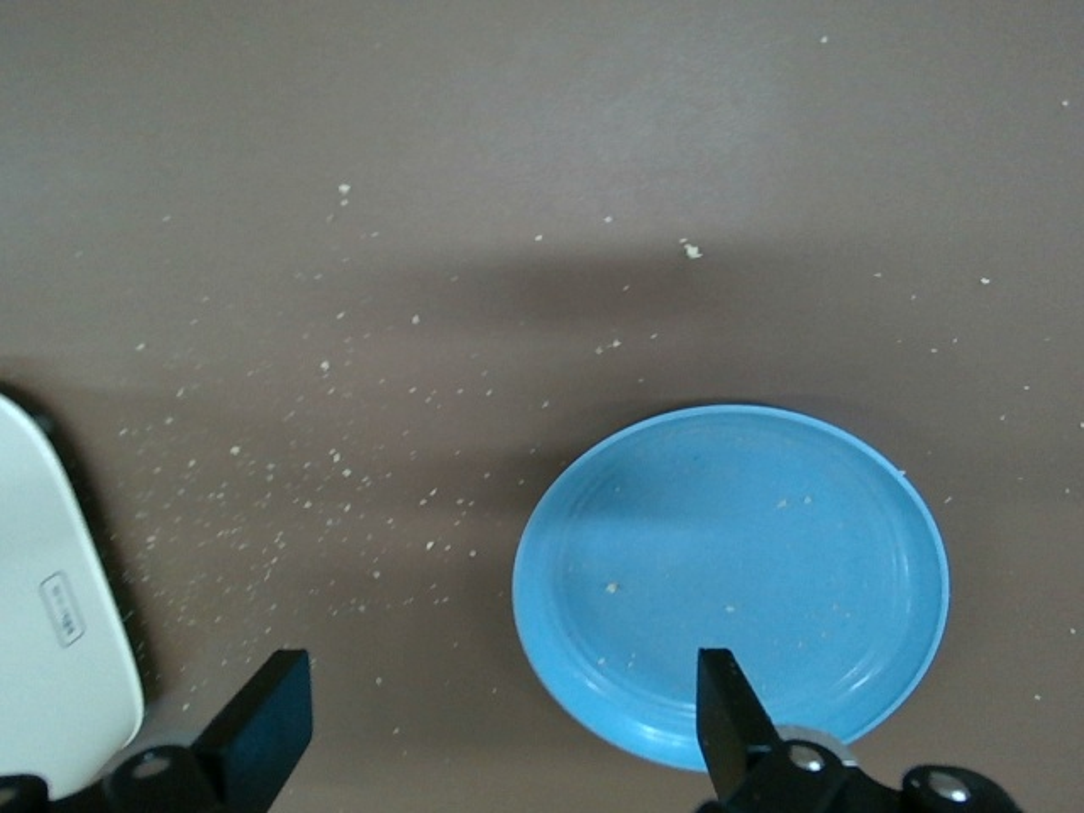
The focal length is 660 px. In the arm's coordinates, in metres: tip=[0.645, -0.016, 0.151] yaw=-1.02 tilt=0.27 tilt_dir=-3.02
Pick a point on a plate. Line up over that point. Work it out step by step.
Plate: pixel (751, 532)
Where the gripper would land: (564, 432)
Error right in the image ≈ 0.090 m
Error up in the image ≈ -0.046 m
Image right, in the arm's axes = (cos(yaw), sin(yaw)) = (cos(-1.02), sin(-1.02)) = (0.523, -0.852)
Image up, in the arm's axes = (-sin(yaw), cos(yaw)) = (0.852, 0.523)
Move = error right × image right + error up × image up = 0.090 × (0.523, -0.852) + (-0.046) × (0.852, 0.523) = (0.008, -0.101) m
Target = tip + move = (0.645, -0.016) + (0.008, -0.101) = (0.653, -0.117) m
Length of the move = √(0.008² + (-0.101)²) = 0.101 m
Lined up before moving (within 0.02 m)? 0.101 ≥ 0.02, so no
